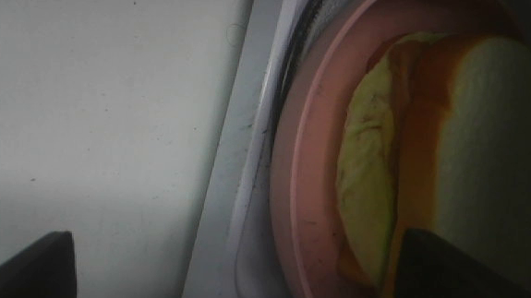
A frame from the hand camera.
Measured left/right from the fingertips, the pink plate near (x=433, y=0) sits 103 millimetres right.
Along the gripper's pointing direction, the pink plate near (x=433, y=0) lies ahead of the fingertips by 144 millimetres.
